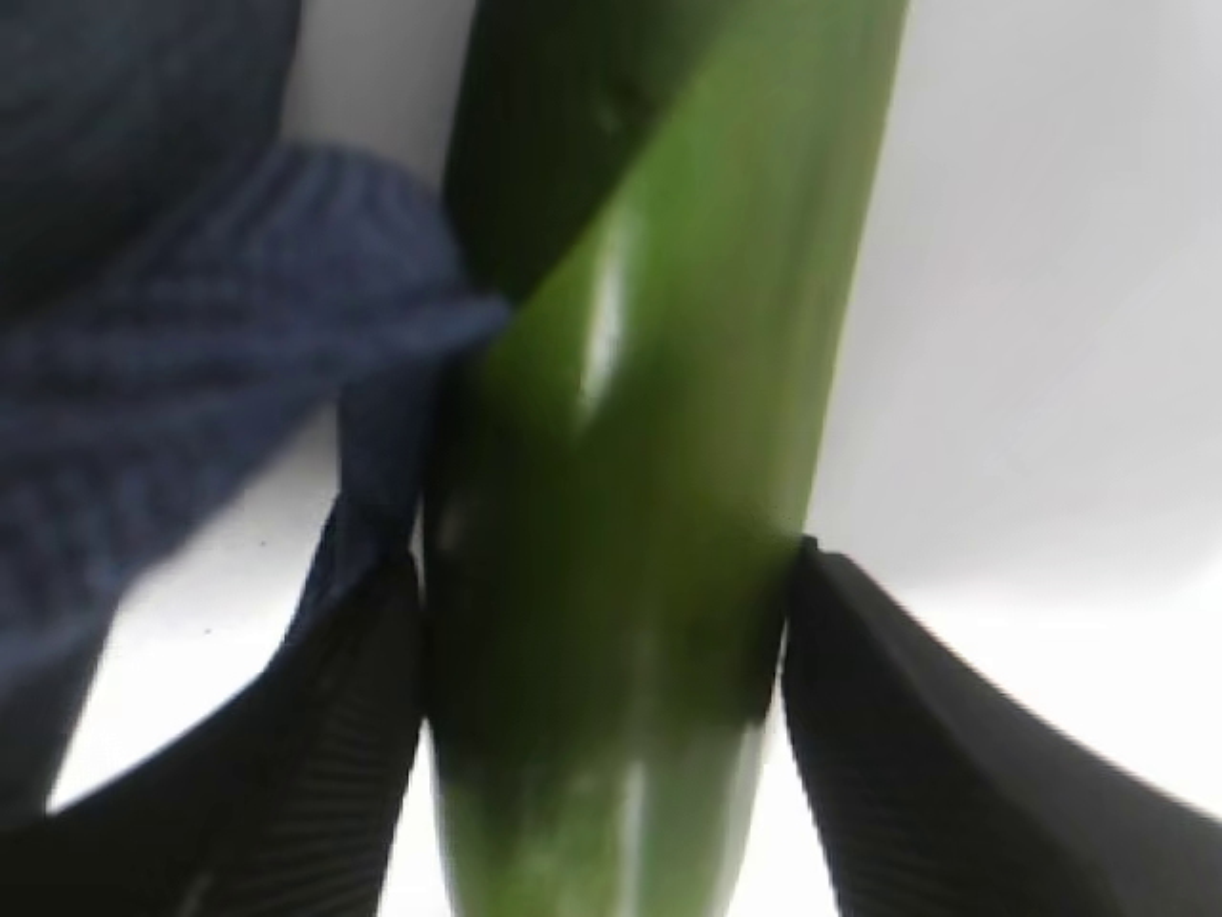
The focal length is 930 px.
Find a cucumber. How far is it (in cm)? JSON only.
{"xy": [659, 180], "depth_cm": 8.8}
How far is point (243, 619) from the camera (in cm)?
15.2
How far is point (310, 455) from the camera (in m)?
0.140
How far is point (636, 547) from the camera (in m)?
0.098
